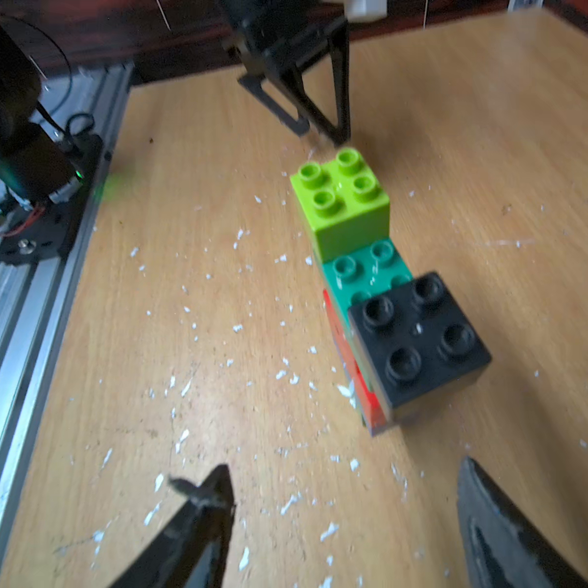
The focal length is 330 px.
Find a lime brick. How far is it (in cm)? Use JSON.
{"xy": [342, 197], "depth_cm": 12.6}
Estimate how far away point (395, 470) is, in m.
0.213
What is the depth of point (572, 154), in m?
0.356
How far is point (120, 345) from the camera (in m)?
0.283
